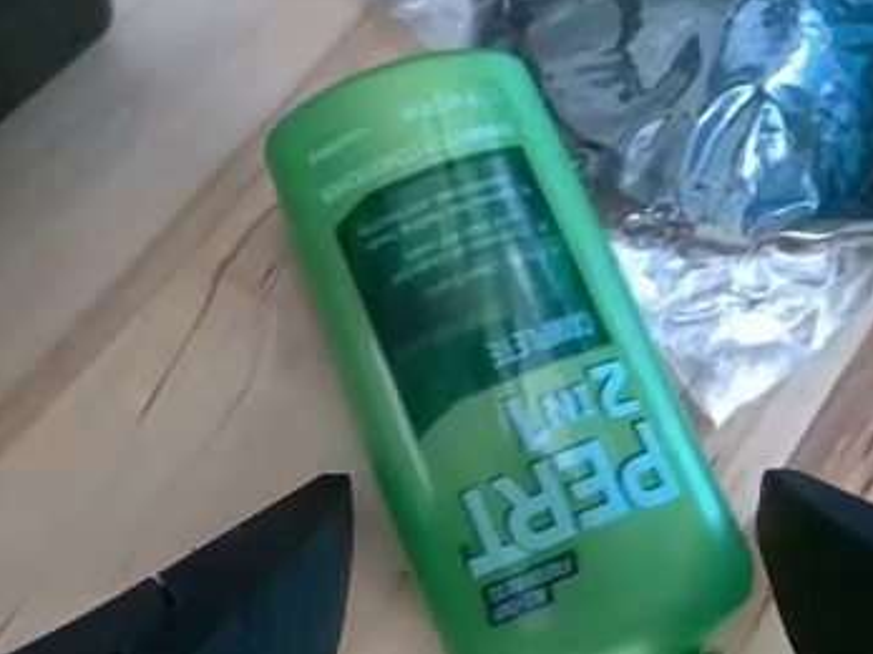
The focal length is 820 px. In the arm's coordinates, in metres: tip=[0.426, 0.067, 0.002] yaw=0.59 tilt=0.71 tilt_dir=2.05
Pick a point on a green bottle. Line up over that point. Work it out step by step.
Green bottle: at (504, 499)
Spot straight below the gripper: (573, 498)
Error right in the picture ~ -0.012 m
Error up in the picture ~ -0.003 m
Picture right, in the arm's axes = (cos(yaw), sin(yaw)) = (cos(0.59), sin(0.59)) = (0.831, 0.556)
Picture up, in the arm's axes = (-sin(yaw), cos(yaw)) = (-0.556, 0.831)
Move = error right * picture right + error up * picture up = -0.012 * (0.831, 0.556) + (-0.003) * (-0.556, 0.831) = (-0.008, -0.009) m
Target = tip + move = (0.426, 0.067) + (-0.008, -0.009) = (0.418, 0.058) m
Distance to move = sqrt((-0.008)**2 + (-0.009)**2) = 0.012 m
Already lined up (within 0.02 m)? 0.012 < 0.02, so yes
